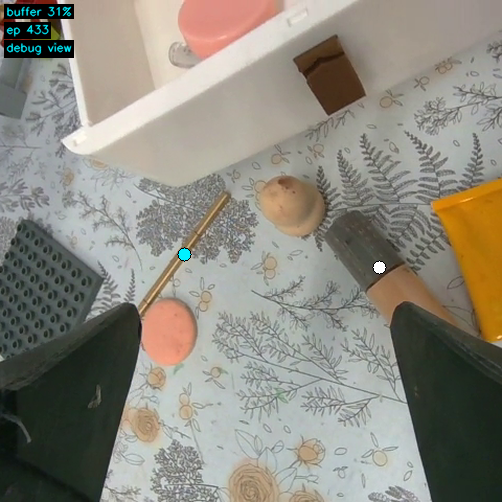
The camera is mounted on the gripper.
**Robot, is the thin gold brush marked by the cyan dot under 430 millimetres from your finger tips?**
yes

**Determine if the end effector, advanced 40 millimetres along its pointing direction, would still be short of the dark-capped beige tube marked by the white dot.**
yes

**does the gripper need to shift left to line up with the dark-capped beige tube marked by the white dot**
no

